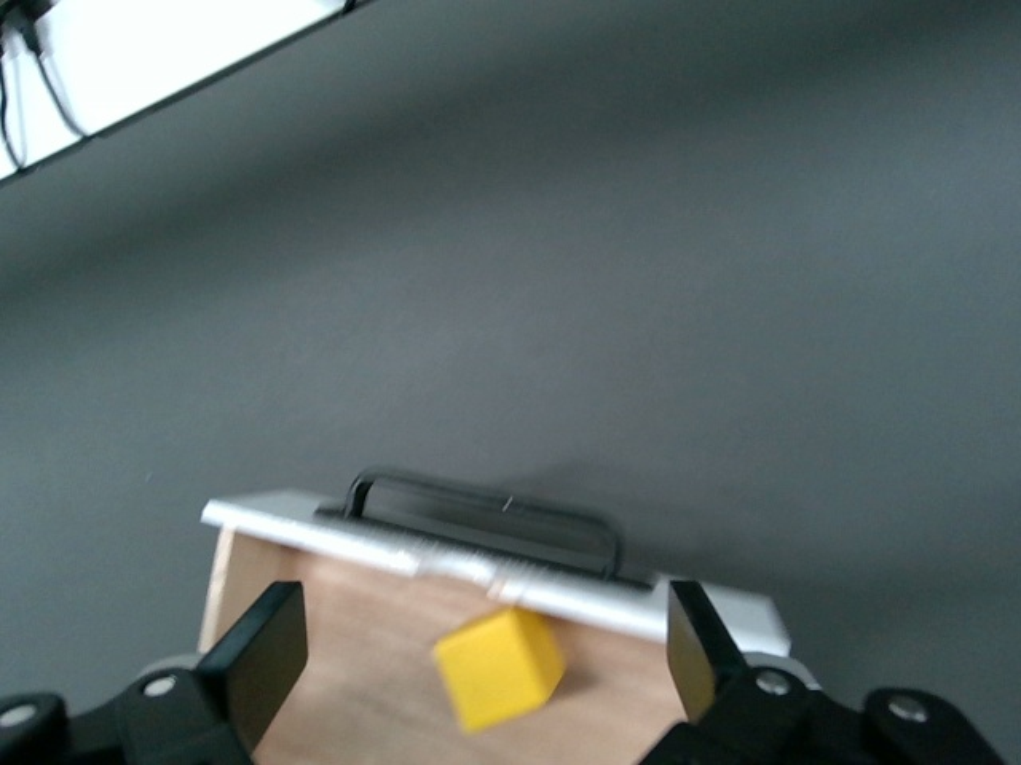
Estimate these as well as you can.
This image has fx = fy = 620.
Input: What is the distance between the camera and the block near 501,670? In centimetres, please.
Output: Its depth is about 33.4cm.
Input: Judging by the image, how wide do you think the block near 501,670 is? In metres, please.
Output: About 0.069m.
